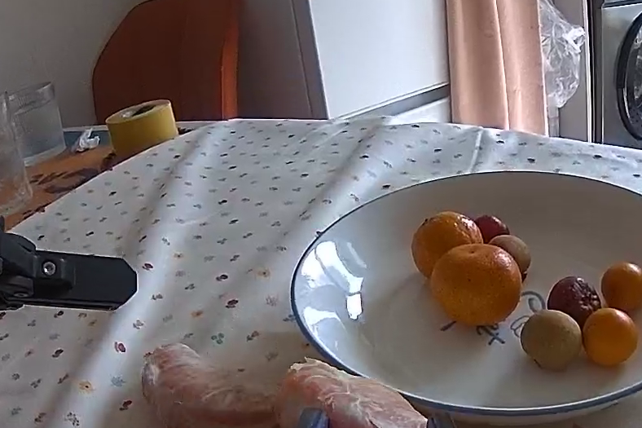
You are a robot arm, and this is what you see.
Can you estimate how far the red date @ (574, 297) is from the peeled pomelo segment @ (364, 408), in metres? About 0.17 m, straight-line.
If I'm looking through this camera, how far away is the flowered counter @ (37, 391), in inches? It's 12 in away.
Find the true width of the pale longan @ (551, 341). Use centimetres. Probably around 3 cm.
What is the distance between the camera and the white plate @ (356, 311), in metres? It's roughly 0.31 m from the lens.
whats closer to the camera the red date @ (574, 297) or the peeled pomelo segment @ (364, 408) The peeled pomelo segment is closer to the camera.
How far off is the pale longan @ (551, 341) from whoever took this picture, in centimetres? That's 26 cm.
